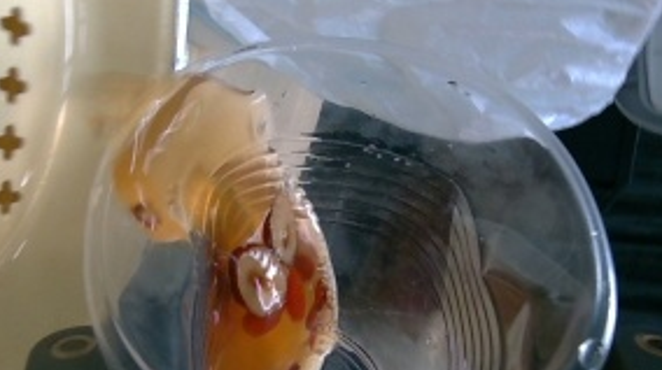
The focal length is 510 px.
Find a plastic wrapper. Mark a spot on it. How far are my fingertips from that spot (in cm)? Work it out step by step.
Where the fingertips would meet: at (327, 259), depth ≈ 11.2 cm
Plastic wrapper: at (534, 12), depth ≈ 18.1 cm
Ahead = object depth - fingertip depth = 18.1 - 11.2 = 6.9 cm
Right of the fingertips ≈ 8.0 cm
Down from the fingertips ≈ -8.4 cm
Total distance = √(ahead² + right² + down²) = √(6.9² + 8.0² + (-8.4)²) = 13.5 cm
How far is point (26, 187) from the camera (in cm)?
11.8
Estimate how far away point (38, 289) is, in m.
0.109
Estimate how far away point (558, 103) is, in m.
0.225
